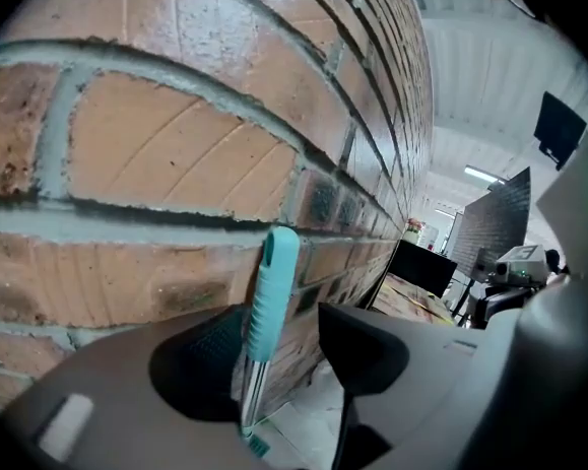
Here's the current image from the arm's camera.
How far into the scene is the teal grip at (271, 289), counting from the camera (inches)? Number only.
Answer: 4.0
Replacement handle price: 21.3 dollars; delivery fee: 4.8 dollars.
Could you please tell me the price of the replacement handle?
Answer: 21.3 dollars
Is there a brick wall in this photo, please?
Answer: Yes, there is.
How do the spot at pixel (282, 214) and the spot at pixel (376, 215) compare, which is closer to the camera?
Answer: spot at pixel (282, 214)
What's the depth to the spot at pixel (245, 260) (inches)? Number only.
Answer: 3.7
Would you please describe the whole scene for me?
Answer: A wide-angle view looks along a brick wall with pale mortar, with a teal-handled tool with a metal shaft held upright in front of it between dark gripper fingers. In the background on the right is a bright indoor space with a white ceiling, dark screen-like panels and assorted equipment.
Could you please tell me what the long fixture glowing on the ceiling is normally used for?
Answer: It is normally used to light up the room.
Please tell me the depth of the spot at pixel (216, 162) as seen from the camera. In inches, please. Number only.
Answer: 2.3
